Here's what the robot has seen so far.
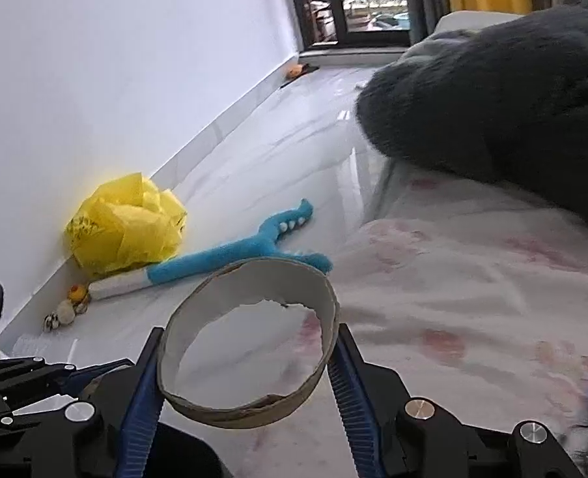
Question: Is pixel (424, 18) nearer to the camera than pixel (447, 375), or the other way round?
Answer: pixel (447, 375)

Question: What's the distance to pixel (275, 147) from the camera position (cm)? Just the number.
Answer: 144.3

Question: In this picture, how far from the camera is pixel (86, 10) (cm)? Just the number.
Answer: 89.6

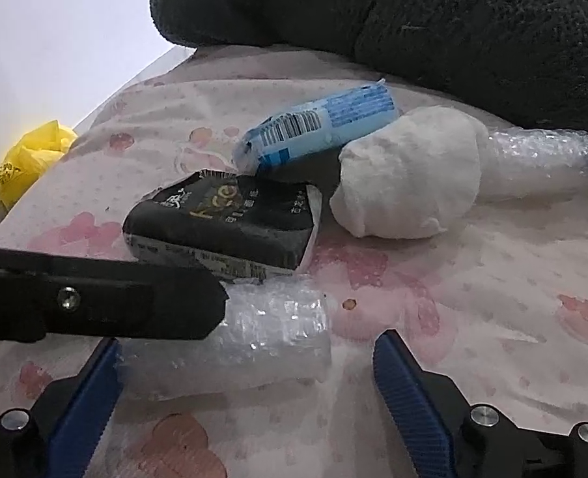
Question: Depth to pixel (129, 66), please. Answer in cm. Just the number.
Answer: 142.7

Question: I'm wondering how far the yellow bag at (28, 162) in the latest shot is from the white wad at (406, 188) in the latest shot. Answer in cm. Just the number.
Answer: 111.7

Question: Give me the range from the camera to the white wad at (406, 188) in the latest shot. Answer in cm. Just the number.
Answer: 13.7

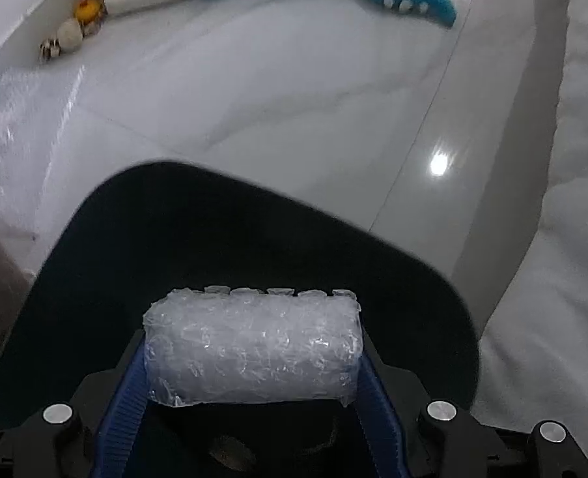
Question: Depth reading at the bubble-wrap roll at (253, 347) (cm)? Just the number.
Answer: 10.3

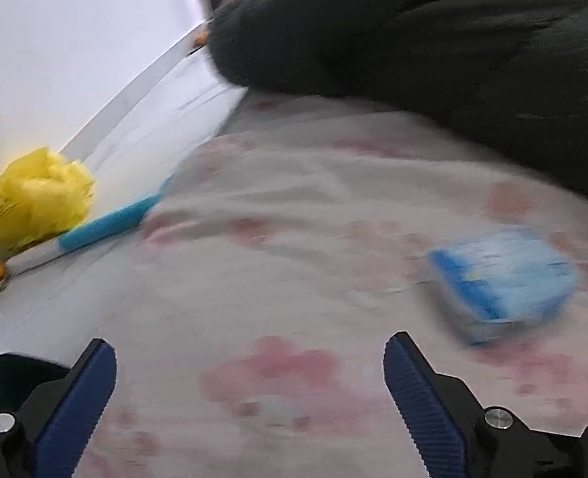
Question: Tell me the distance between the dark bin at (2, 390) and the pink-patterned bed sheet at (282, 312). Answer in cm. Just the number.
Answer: 44.5

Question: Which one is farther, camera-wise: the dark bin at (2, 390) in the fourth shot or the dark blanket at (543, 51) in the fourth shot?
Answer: dark bin

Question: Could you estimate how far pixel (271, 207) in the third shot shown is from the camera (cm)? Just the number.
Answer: 19.1

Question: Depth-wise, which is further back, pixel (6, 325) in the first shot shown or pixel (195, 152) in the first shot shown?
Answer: pixel (195, 152) in the first shot shown

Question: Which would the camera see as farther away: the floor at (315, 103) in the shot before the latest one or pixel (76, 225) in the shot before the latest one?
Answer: floor at (315, 103) in the shot before the latest one

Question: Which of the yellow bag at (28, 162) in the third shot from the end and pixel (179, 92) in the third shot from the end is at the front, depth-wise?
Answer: pixel (179, 92) in the third shot from the end

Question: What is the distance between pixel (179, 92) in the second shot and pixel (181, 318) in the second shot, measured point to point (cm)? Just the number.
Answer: 23.3

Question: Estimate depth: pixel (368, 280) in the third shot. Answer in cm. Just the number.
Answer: 19.4

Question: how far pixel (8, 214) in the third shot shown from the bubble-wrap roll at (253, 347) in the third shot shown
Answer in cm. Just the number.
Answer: 57.5

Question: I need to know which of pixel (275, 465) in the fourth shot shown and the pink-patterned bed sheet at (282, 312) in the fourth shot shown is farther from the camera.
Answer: pink-patterned bed sheet at (282, 312) in the fourth shot shown

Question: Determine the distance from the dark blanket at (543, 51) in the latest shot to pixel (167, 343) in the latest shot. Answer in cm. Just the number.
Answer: 30.8

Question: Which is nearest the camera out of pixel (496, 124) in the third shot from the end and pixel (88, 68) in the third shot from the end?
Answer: pixel (496, 124) in the third shot from the end

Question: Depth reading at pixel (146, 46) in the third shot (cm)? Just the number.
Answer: 59.2

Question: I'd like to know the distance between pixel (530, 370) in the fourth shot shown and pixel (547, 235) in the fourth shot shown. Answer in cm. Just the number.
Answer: 10.0

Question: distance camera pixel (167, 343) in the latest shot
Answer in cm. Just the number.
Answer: 19.3

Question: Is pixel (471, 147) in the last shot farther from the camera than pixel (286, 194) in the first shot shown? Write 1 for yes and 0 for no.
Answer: 0

